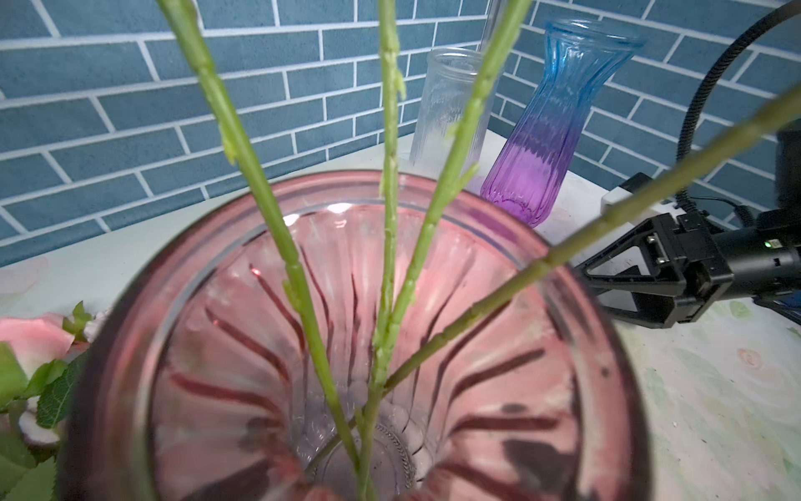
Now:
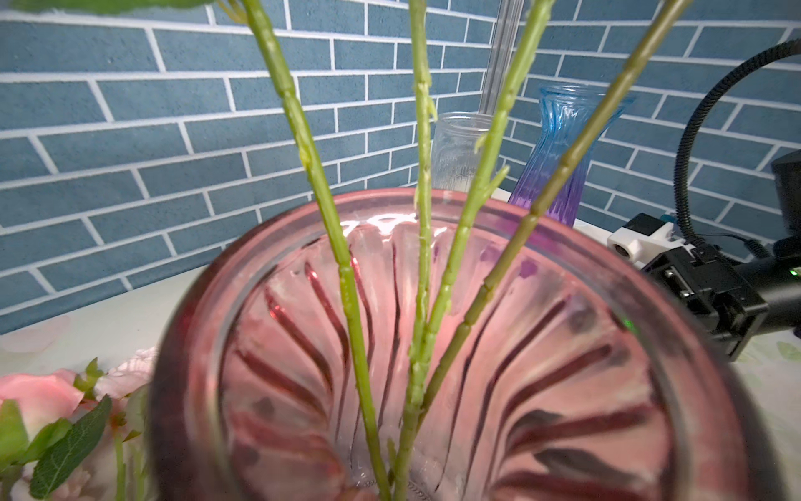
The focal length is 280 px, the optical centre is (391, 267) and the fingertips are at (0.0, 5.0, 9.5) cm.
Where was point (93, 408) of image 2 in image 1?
[85, 350]
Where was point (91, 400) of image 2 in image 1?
[83, 342]
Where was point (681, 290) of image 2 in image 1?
[658, 257]
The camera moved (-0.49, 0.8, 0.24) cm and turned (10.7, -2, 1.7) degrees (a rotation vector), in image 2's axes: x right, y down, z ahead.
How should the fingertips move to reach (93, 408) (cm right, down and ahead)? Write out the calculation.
Same point in image 1: (85, 350)
Lens distortion: small
Without the rotation = (85, 350) rotated by (-10.7, 2, -1.7) degrees = (86, 416)
Disparity in y = 416 − 408 = 8 px, too small to triangulate
Depth ≈ 20.7 cm
Right of the camera ≈ -22.1 cm
Down from the camera ≈ 9.7 cm
From the fingertips = (right, down, depth) − fingertips = (-22.1, 9.7, 20.7) − (0.0, 5.0, 9.5) = (-22.1, 4.7, 11.2) cm
Between the fingers? no
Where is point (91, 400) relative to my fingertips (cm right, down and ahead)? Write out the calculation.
Same point in image 1: (83, 342)
Lens distortion: small
Without the rotation = (83, 342) rotated by (-10.7, 2, -1.7) degrees = (86, 407)
Disparity in y = 407 − 400 = 7 px, too small to triangulate
Depth ≈ 21.6 cm
Right of the camera ≈ -23.3 cm
Down from the camera ≈ 9.5 cm
From the fingertips = (right, down, depth) − fingertips = (-23.3, 9.5, 21.6) − (0.0, 5.0, 9.5) = (-23.3, 4.5, 12.1) cm
Between the fingers? no
